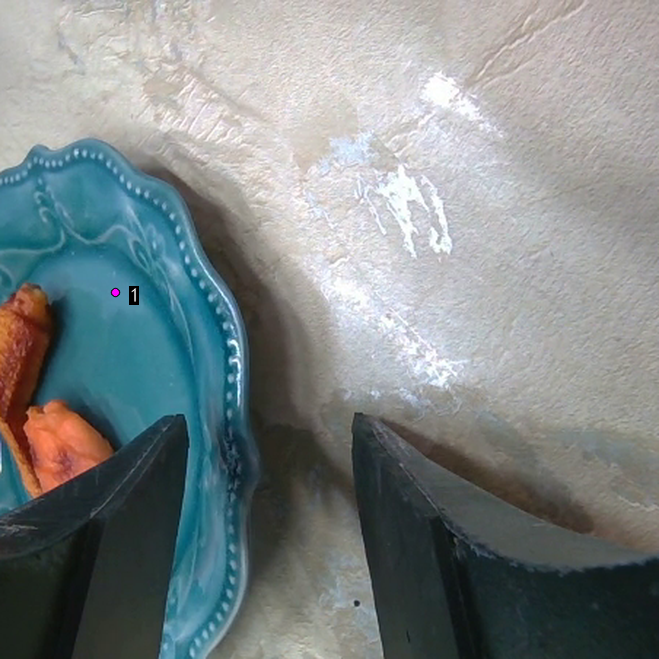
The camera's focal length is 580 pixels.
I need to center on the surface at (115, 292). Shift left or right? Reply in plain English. I'd say left.
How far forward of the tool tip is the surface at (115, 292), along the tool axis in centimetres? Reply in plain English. Looks like 6.1 centimetres.
